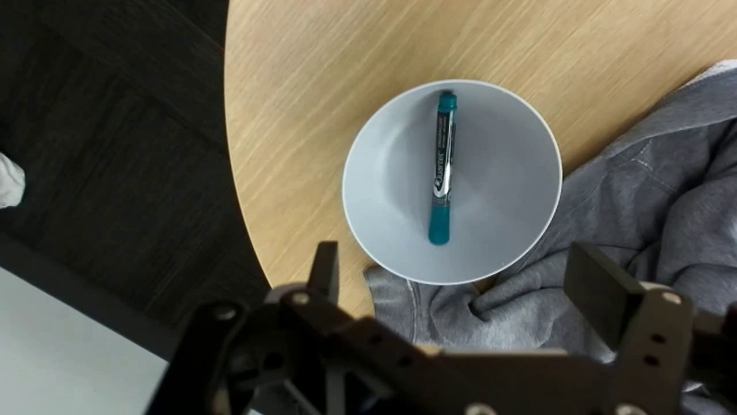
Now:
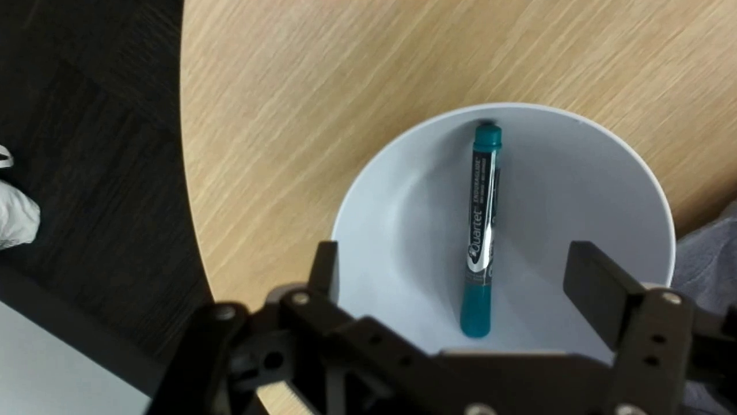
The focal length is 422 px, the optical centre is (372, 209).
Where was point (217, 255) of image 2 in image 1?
[249, 191]
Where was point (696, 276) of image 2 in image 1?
[586, 198]
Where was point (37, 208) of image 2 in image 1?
[21, 172]
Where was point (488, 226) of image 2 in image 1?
[448, 164]
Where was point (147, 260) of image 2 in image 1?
[134, 221]
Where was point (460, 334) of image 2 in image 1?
[428, 243]
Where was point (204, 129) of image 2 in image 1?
[243, 95]
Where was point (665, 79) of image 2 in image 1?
[566, 62]
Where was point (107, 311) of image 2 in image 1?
[96, 270]
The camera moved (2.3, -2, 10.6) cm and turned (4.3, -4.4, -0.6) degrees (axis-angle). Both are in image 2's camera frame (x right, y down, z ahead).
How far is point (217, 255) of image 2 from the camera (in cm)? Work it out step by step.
Match in image 1: (249, 191)
Lens distortion: small
Without the rotation = (249, 191) rotated by (-4.3, 4.4, 0.6) degrees = (284, 222)
Disparity in x = 284 − 217 = 67 px
Pixels from centre = 284 − 372 = -88 px
Depth = (focal length × move right − pixels from centre × move ahead) ÷ disparity = (422 × 2.3 − (-88) × 10.6) ÷ 67 = (970.6 − (-932.8)) ÷ 67 = 1903.4 ÷ 67 = 28.4 cm
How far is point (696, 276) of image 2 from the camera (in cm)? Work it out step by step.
Match in image 1: (586, 198)
Lens distortion: small
Without the rotation = (586, 198) rotated by (-4.3, 4.4, 0.6) degrees = (629, 232)
Disparity in x = 629 − 696 = -67 px
Pixels from centre = 629 − 372 = 257 px
Depth = (focal length × move right − pixels from centre × move ahead) ÷ disparity = (422 × 2.3 − 257 × 10.6) ÷ (-67) = (970.6 − 2724.2) ÷ (-67) = -1753.6 ÷ (-67) = 26.2 cm
